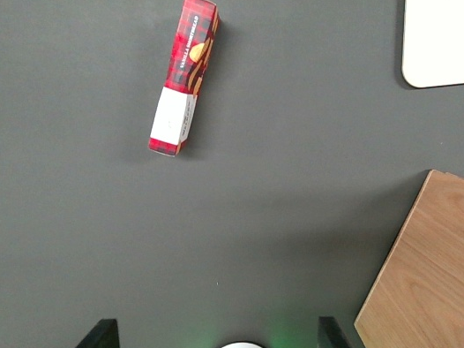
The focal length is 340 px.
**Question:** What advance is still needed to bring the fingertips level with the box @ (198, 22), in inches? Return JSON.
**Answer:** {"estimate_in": 13.0}

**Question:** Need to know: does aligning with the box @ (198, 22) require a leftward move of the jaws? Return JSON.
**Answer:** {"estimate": true}

